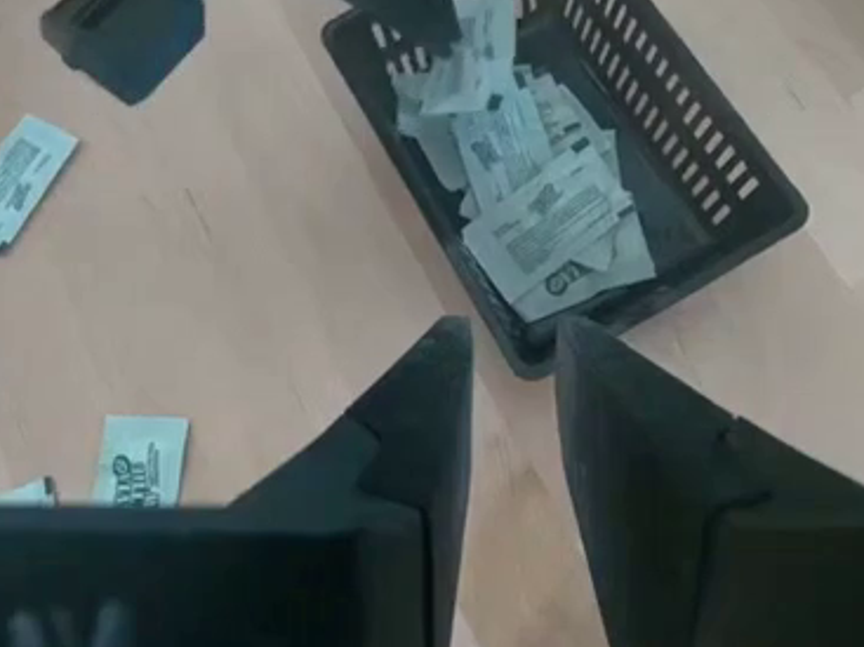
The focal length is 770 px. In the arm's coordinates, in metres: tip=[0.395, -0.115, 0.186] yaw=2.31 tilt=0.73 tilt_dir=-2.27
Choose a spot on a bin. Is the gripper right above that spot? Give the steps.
Bin: pixel (698, 130)
Where the gripper would land: (523, 465)
Gap right in the image ≈ 0.069 m
Gap up in the image ≈ 0.116 m
Image right, in the arm's axes = (cos(yaw), sin(yaw)) = (cos(2.31), sin(2.31)) = (-0.674, 0.739)
Image up, in the arm's axes = (-sin(yaw), cos(yaw)) = (-0.739, -0.674)
Move = gap right * image right + gap up * image up = 0.069 * (-0.674, 0.739) + 0.116 * (-0.739, -0.674) = (-0.132, -0.027) m
New position = tip + move = (0.395, -0.115) + (-0.132, -0.027) = (0.263, -0.142) m
Length of the move = sqrt((-0.132)^2 + (-0.027)^2) = 0.135 m
Lined up (within 0.02 m)? 0.135 >= 0.02, so no
